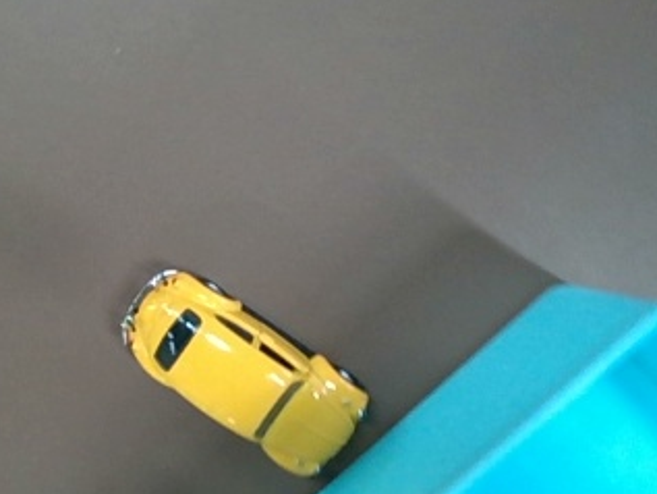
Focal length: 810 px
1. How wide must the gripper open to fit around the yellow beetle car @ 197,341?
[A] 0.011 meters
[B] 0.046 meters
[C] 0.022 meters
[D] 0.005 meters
B
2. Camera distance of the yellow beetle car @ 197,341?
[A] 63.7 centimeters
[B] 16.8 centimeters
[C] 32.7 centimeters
C
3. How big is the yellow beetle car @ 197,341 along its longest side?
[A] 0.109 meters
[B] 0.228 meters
A
